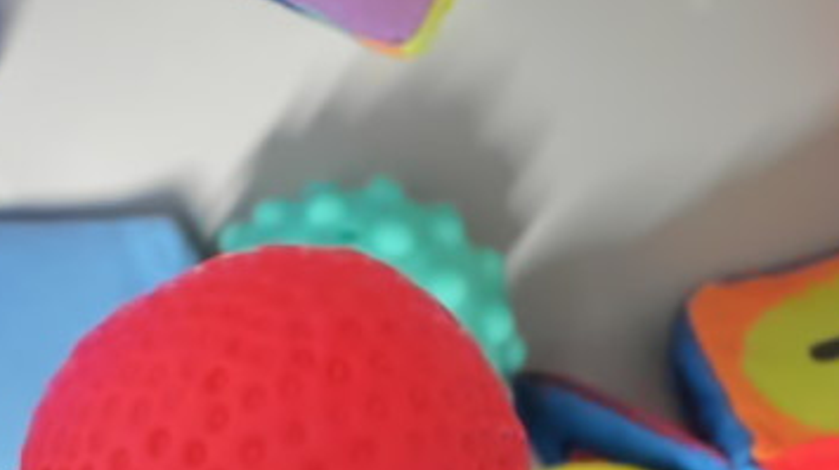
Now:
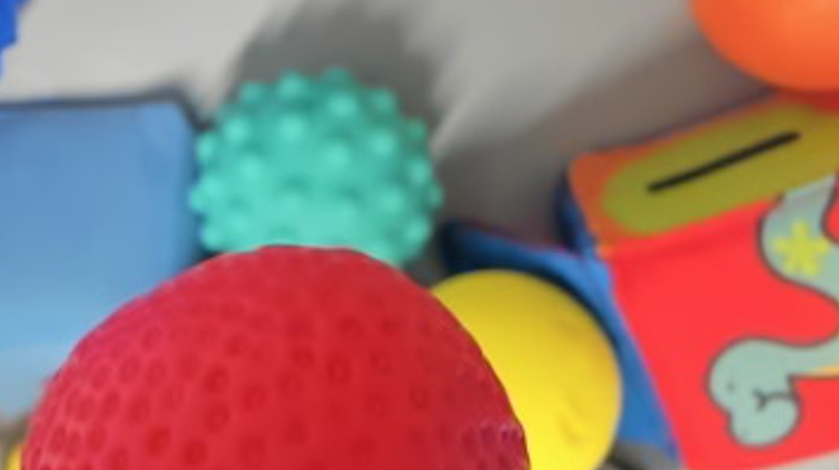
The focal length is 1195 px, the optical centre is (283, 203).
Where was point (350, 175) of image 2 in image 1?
hidden
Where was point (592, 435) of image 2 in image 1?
out of view
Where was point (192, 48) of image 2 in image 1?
[193, 145]
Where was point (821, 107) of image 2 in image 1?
out of view
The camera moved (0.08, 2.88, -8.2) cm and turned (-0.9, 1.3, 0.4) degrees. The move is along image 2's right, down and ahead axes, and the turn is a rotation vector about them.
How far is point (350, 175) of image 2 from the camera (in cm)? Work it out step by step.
Match in image 1: hidden, so can't triangulate
Depth by eye ≈ 30.3 cm
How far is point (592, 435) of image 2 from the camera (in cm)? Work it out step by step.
Match in image 1: out of view, so can't triangulate
Depth by eye ≈ 29.7 cm
